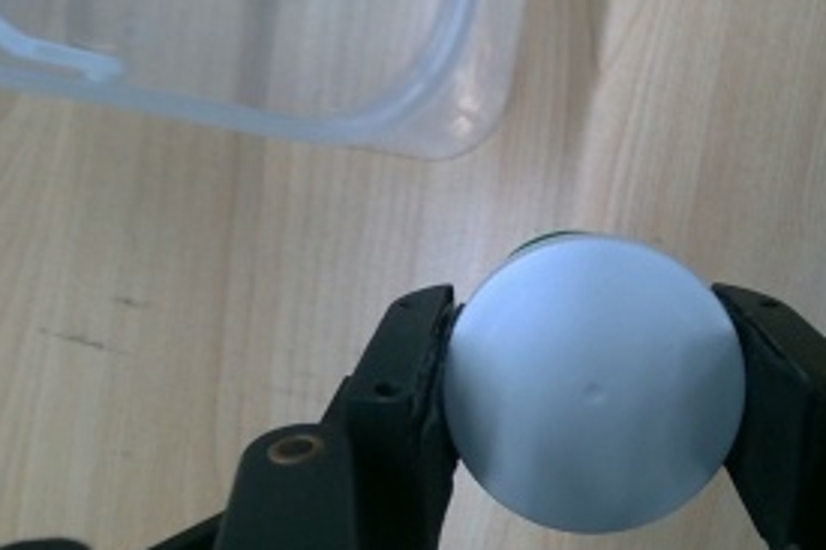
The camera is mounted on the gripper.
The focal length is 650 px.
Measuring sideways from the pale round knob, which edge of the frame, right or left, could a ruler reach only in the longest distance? Left
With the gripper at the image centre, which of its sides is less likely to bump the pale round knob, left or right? Left
